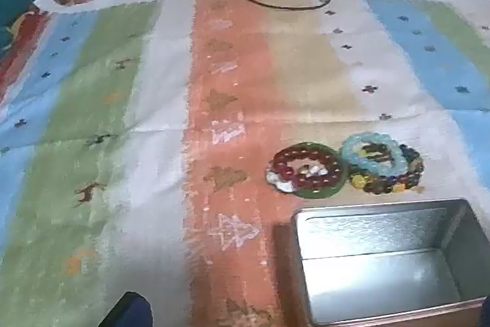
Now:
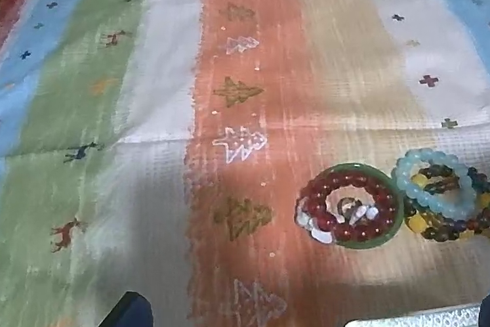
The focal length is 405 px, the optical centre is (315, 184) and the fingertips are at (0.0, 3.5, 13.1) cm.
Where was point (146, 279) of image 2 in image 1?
[151, 219]
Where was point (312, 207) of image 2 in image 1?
[277, 170]
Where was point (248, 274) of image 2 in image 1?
[229, 210]
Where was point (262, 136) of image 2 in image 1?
[240, 126]
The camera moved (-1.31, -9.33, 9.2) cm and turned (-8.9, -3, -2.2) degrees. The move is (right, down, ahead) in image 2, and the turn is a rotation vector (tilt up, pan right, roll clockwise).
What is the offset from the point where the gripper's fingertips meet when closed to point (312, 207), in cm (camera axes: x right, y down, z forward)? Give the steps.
Match in image 1: (277, 170)
Lens distortion: small
With the camera's turn undone = (277, 170) rotated by (8.9, 3, 2.2) degrees = (300, 105)
Shift in y = 105 - 207 = -102 px
Pixels from centre = 105 - 184 = -79 px
Depth = (focal length × move down - pixels from centre × move ahead) / shift = (405 × (-9.33) - (-79) × 9.2) / (-102) = (-3778.65 - (-726.8)) / (-102) = -3051.85 / (-102) = 29.9 cm
Right of the camera = (x - centre x) × depth / focal length = (312 - 315) × 29.9 / 405 = -0.2 cm
Down from the camera = (y - centre y) × depth / focal length = (207 - 184) × 29.9 / 405 = 1.7 cm
From the fingertips = (right, down, depth) - fingertips = (-0.2, 1.7, 29.9) - (0.0, 3.5, 13.1) = (-0.2, -1.8, 16.8) cm
If I closed now, would that point be between the fingertips? no
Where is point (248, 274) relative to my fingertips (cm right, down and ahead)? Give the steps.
Match in image 1: (229, 210)
Lens distortion: small
With the camera's turn undone = (229, 210) rotated by (8.9, 3, 2.2) degrees = (251, 144)
Shift in y = 144 - 274 = -130 px
Pixels from centre = 144 - 184 = -40 px
Depth = (focal length × move down - pixels from centre × move ahead) / shift = (405 × (-9.33) - (-40) × 9.2) / (-130) = (-3778.65 - (-368)) / (-130) = -3410.65 / (-130) = 26.2 cm
Right of the camera ≈ -4.5 cm
Down from the camera ≈ 6.0 cm
From the fingertips = (right, down, depth) - fingertips = (-4.5, 6.0, 26.2) - (0.0, 3.5, 13.1) = (-4.5, 2.5, 13.1) cm
If I closed now, would that point be between the fingertips? no
